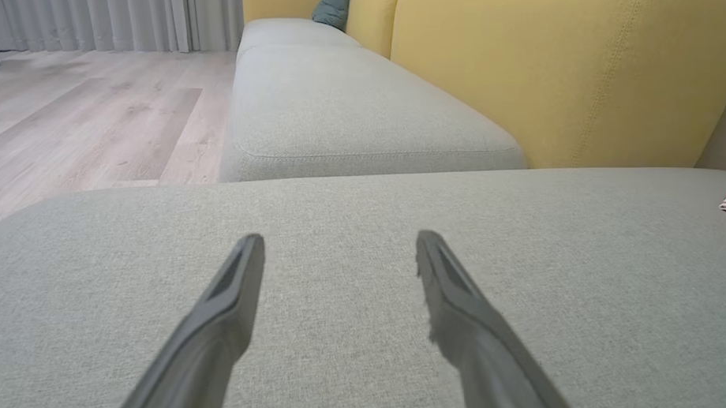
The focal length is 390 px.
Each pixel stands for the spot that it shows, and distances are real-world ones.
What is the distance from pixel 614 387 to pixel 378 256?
0.576 feet

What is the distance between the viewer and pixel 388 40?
5.390 ft

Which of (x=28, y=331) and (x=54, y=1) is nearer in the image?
(x=28, y=331)

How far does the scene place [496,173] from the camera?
52.8 cm

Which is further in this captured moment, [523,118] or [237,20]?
[237,20]

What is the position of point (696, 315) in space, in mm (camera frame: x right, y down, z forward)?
(244, 82, 286)

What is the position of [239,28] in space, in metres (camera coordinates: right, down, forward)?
(-1.087, -1.553, 3.337)

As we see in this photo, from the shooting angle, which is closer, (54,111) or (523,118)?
(523,118)

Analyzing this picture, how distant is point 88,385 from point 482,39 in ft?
3.27

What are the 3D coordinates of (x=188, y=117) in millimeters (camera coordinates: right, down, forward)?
(-816, -407, 1753)

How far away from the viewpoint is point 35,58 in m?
2.78

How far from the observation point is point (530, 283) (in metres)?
0.30

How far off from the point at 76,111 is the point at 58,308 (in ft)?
6.33

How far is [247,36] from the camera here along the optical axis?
74.34 inches

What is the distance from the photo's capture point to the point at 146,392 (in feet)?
0.19

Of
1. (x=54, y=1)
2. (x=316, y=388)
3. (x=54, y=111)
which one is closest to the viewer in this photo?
(x=316, y=388)

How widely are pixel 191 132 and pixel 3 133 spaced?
2.453 feet

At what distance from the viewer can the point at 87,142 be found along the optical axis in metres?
1.42

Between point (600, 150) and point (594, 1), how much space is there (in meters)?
0.24

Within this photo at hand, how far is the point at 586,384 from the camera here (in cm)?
23.2

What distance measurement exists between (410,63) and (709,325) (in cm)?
125.8

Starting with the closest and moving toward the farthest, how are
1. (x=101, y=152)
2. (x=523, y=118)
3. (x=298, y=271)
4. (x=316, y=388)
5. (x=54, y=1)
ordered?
(x=316, y=388) → (x=298, y=271) → (x=523, y=118) → (x=101, y=152) → (x=54, y=1)

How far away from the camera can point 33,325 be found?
23.7cm
